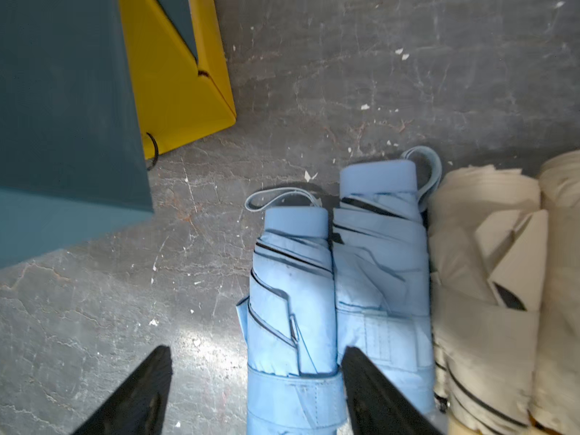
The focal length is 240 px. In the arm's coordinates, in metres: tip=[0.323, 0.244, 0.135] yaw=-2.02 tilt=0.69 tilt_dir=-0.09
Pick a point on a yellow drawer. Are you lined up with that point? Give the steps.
Yellow drawer: at (177, 75)
Going straight down, the gripper lands at: (300, 316)
Offset right in the image ≈ -0.078 m
Offset up in the image ≈ 0.157 m
Image right, in the arm's axes = (cos(yaw), sin(yaw)) = (cos(-2.02), sin(-2.02)) = (-0.434, -0.901)
Image up, in the arm's axes = (-sin(yaw), cos(yaw)) = (0.901, -0.434)
Move = offset right × image right + offset up × image up = -0.078 × (-0.434, -0.901) + 0.157 × (0.901, -0.434) = (0.175, 0.002) m
New position = tip + move = (0.323, 0.244) + (0.175, 0.002) = (0.498, 0.246) m
Distance to move = √(0.175² + 0.002²) = 0.175 m
Lined up (within 0.02 m)? 0.175 ≥ 0.02, so no
